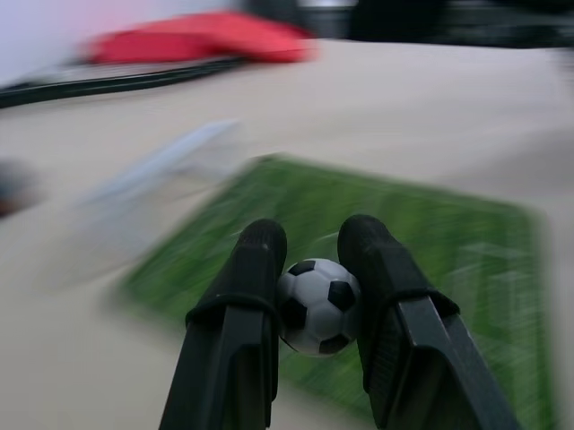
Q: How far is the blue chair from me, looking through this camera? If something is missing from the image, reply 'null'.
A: null
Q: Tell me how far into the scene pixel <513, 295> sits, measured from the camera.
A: ~20.0 cm
